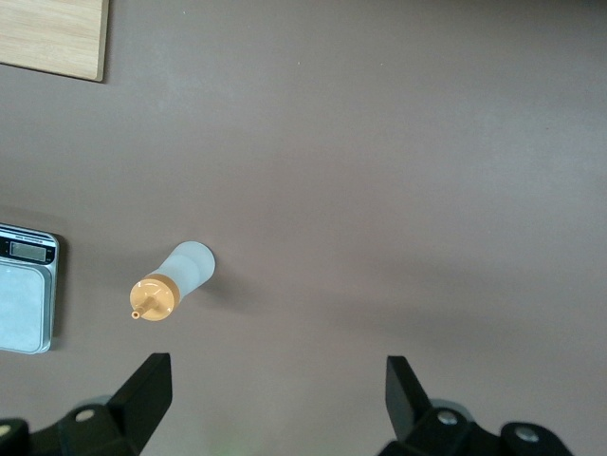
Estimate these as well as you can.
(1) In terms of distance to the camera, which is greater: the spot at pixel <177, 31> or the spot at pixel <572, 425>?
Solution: the spot at pixel <572, 425>
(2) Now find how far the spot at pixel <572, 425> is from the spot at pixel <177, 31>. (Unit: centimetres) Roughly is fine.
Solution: approximately 90cm
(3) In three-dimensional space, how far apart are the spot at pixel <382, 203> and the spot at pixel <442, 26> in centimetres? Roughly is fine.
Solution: approximately 26cm
